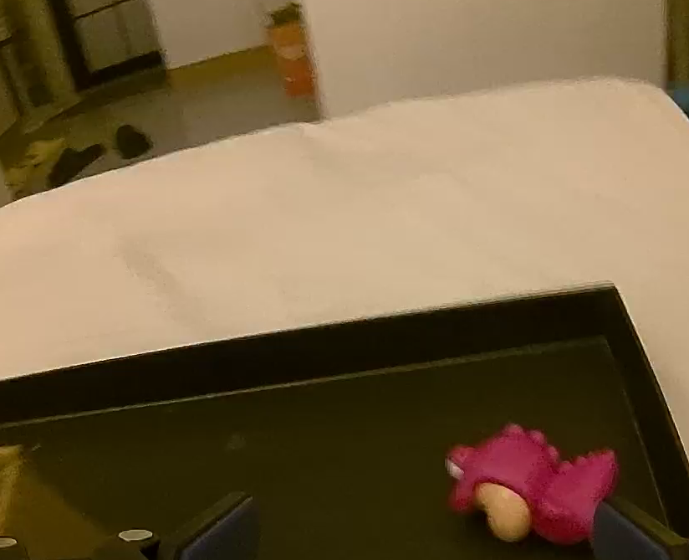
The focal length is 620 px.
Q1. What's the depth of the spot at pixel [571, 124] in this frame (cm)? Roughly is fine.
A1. It's about 49 cm away.

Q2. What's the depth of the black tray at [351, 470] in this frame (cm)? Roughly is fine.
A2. It's about 25 cm away.

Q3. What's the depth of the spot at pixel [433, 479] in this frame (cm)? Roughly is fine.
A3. It's about 24 cm away.

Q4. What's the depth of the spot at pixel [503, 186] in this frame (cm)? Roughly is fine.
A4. It's about 43 cm away.

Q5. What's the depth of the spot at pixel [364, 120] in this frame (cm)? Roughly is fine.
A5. It's about 58 cm away.

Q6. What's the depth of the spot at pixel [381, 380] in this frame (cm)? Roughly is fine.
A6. It's about 29 cm away.

